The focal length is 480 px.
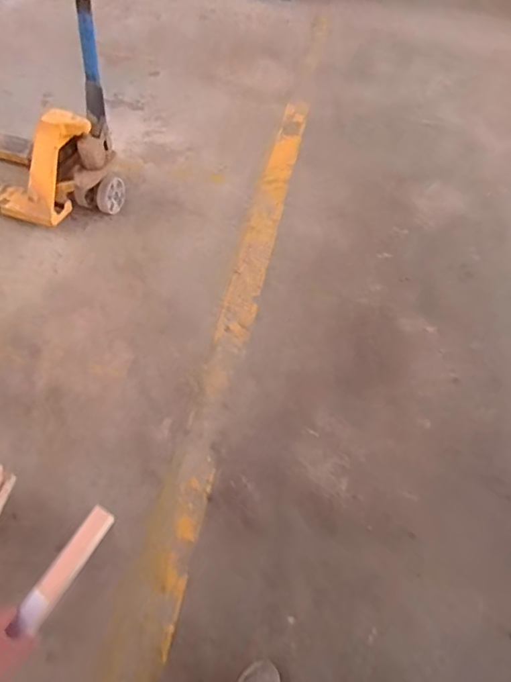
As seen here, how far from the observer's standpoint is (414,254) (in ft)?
7.857

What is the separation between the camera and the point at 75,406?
69.57 inches

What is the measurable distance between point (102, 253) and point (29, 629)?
187.5cm

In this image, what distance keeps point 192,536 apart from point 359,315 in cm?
116.2

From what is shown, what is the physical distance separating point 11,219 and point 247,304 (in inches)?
50.51

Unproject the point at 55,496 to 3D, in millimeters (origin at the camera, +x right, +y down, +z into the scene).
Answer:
(-663, 516, 1581)

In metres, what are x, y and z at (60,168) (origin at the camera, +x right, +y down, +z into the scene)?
(-0.902, -0.797, 2.195)

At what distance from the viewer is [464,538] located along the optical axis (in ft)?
5.034

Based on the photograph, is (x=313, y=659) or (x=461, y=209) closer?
(x=313, y=659)

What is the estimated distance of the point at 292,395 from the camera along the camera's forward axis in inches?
73.86

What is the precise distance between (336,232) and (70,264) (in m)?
1.335

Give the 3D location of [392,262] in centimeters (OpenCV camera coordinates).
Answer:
(67.1, -38.2, 232.8)

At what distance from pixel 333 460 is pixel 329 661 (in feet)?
2.085

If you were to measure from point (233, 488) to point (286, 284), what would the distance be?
3.261 ft

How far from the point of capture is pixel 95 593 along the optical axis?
4.626 ft

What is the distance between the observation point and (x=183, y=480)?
1.621 metres

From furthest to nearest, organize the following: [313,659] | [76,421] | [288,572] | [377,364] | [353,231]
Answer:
[353,231] → [377,364] → [76,421] → [288,572] → [313,659]

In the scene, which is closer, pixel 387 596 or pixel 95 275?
pixel 387 596

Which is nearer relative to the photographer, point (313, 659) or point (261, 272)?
point (313, 659)

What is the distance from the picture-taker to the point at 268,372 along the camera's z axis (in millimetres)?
1931

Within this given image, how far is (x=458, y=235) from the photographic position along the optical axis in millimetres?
2563

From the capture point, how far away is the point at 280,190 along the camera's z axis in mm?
2696

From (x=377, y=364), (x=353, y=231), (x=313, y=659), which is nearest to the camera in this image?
(x=313, y=659)
